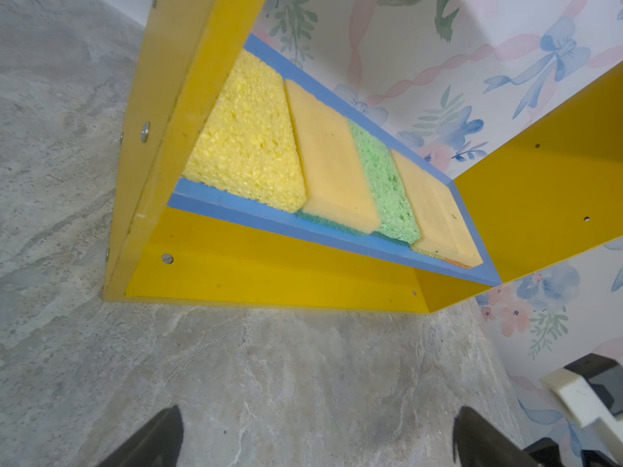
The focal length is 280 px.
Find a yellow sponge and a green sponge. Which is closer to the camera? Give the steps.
Yellow sponge: at (446, 241), depth ≈ 30.5 cm
Green sponge: at (398, 222), depth ≈ 24.9 cm
Compare the depths: 24.9 < 30.5
Closer to the camera: green sponge
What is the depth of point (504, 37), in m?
0.52
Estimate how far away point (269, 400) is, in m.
0.28
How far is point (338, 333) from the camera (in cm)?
37.8
